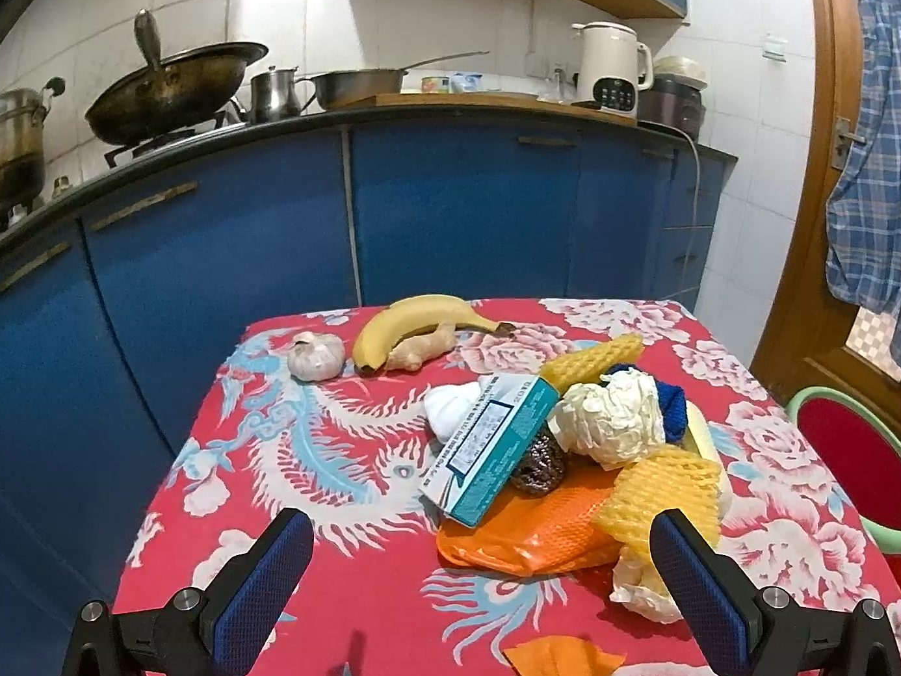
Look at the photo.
How much does the teal box measure along its longest side in cm? About 8.8 cm
which of the orange bag at (x=524, y=536) and the banana at (x=409, y=316) does the camera see from farther away The banana
What depth would a depth sensor at the camera report for the teal box in cm? About 21.3 cm
